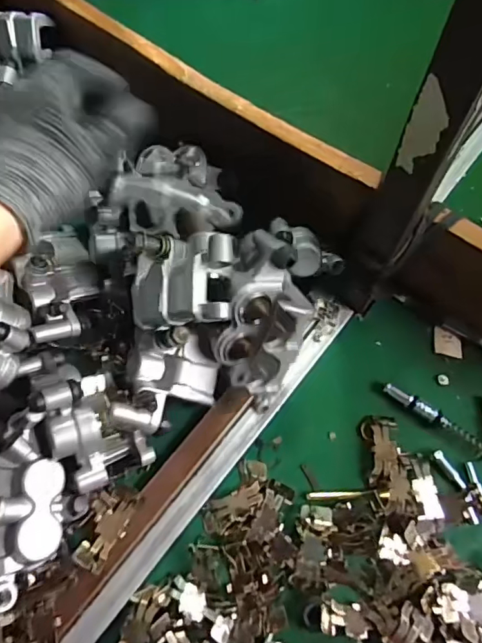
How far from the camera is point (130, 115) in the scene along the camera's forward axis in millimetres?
284

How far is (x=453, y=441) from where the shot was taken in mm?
365

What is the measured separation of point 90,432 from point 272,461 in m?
0.133

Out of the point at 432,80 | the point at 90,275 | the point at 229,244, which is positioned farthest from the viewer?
the point at 90,275

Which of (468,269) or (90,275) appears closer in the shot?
(468,269)

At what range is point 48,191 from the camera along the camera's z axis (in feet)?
0.788

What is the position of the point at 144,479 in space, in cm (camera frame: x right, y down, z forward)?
(-6.8, 10.9, 35.7)

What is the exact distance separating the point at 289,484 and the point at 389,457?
0.244 ft

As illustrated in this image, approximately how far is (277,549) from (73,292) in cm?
23.7

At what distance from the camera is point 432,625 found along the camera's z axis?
327mm

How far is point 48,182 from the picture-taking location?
0.789ft

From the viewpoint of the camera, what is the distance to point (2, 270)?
15.10 inches

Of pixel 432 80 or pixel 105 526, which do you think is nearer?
pixel 432 80

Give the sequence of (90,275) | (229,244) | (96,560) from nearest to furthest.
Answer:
1. (229,244)
2. (96,560)
3. (90,275)

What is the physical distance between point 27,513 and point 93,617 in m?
0.079

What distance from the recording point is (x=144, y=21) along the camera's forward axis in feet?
1.980

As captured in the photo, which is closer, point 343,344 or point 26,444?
point 26,444

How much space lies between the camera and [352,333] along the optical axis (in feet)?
1.325

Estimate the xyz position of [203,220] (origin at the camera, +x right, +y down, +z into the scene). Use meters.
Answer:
(-0.025, -0.070, 0.330)

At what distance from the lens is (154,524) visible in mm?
350

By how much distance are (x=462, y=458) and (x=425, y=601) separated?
9.8 cm

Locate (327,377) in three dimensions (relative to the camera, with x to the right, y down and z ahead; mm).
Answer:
(68, 43, 393)

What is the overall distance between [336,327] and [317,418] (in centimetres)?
7.5
